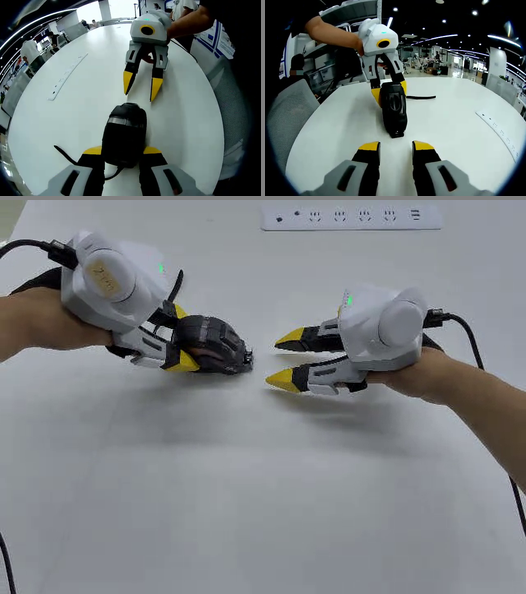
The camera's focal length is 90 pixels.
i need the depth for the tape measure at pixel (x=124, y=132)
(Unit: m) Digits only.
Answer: 0.075
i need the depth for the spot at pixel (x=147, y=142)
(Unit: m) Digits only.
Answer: 0.148
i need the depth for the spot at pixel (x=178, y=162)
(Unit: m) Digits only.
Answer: 0.117
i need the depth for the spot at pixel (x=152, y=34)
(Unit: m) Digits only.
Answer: 0.122
